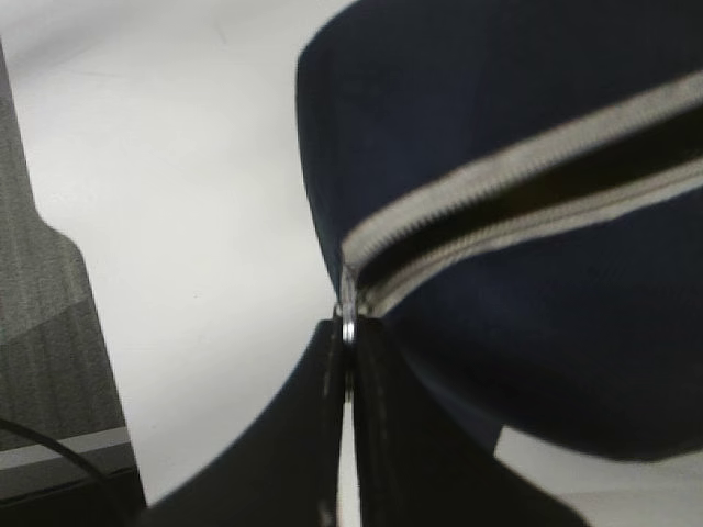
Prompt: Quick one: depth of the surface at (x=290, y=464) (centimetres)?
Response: 6.8 cm.

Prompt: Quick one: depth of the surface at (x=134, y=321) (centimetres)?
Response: 34.6 cm.

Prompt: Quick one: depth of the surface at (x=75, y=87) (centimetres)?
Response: 46.0 cm.

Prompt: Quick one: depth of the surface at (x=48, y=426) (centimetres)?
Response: 114.8 cm.

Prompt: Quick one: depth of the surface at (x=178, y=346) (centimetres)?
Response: 33.1 cm.

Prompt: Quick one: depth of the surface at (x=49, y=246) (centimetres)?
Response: 136.0 cm.

